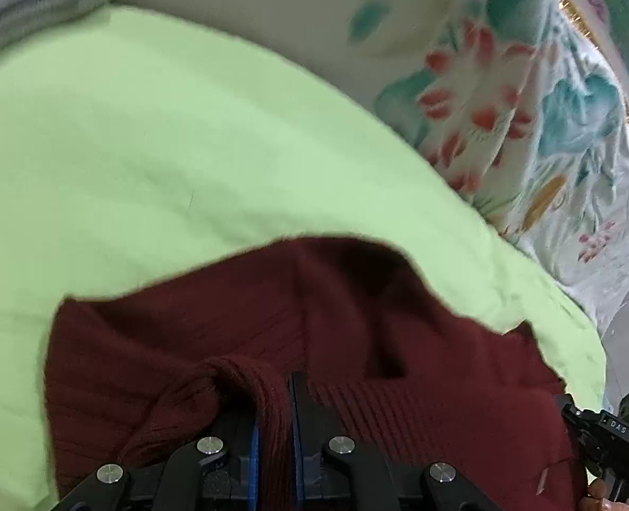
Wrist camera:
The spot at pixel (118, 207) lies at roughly 5.4 in from the camera.
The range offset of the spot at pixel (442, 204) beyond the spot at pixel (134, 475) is 11.6 in.
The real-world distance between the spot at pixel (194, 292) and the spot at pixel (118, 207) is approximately 2.3 in.
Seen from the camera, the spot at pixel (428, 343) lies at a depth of 6.4 in.
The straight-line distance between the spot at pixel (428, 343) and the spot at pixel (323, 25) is 12.2 in.
